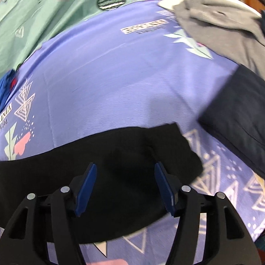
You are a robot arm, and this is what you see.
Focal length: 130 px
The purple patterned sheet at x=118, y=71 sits 25cm from the camera.
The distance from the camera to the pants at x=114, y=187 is 15cm.
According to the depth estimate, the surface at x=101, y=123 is 21cm from the camera.
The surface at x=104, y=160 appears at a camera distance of 17cm.
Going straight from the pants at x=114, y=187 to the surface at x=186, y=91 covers 20cm.
